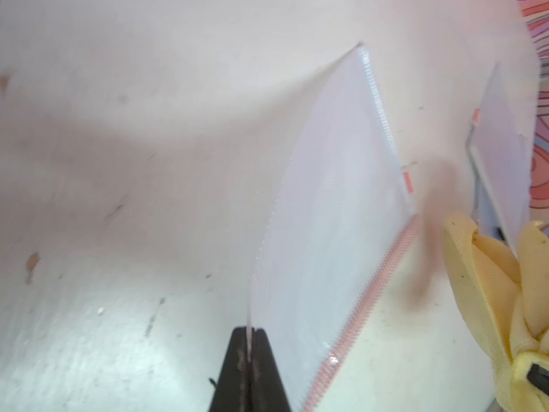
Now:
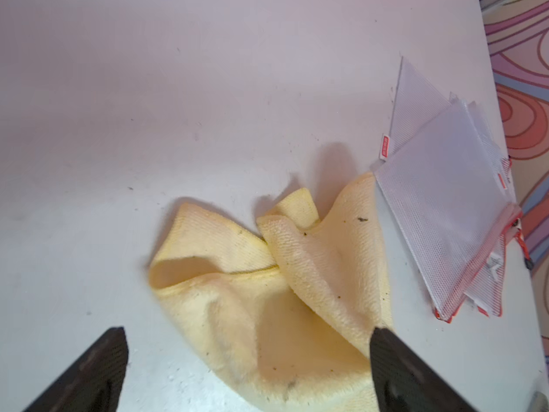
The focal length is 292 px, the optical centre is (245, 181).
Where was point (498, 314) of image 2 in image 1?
hidden
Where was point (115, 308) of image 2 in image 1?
[327, 81]
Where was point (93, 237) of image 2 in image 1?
[331, 17]
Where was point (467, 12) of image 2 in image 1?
[533, 66]
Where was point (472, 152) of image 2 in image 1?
[516, 169]
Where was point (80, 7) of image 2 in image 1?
out of view
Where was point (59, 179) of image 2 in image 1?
out of view
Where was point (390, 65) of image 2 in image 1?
[490, 61]
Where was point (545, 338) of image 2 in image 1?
hidden
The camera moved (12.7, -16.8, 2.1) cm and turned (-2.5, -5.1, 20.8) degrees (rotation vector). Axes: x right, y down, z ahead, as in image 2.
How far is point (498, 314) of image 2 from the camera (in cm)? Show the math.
Same point in image 1: hidden, so can't triangulate
Depth by eye ≈ 40.5 cm
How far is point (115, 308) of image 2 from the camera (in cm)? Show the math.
Same point in image 1: (327, 81)
Lens distortion: small, but non-square pixels can throw off triangulation
Depth by eye ≈ 17.9 cm
